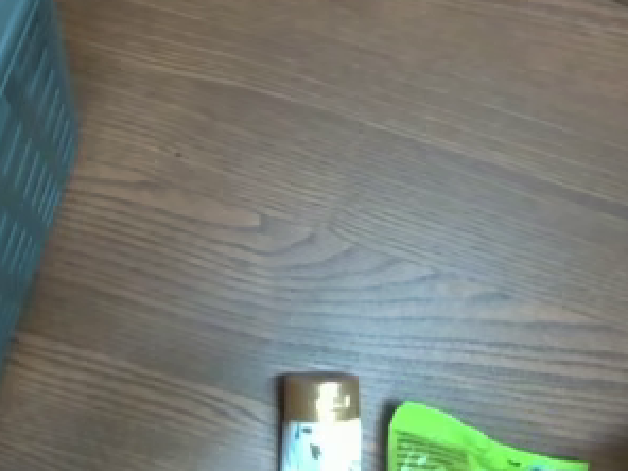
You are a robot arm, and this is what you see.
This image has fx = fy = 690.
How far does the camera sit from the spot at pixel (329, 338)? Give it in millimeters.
Close to 478 millimeters.
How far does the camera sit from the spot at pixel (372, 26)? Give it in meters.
It's roughly 0.526 meters from the lens.
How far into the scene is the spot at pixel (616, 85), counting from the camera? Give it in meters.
Roughly 0.546 meters.
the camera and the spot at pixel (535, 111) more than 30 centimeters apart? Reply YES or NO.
YES
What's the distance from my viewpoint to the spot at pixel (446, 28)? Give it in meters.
Depth: 0.535 meters.
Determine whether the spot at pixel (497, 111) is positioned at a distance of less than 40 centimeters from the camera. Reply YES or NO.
NO
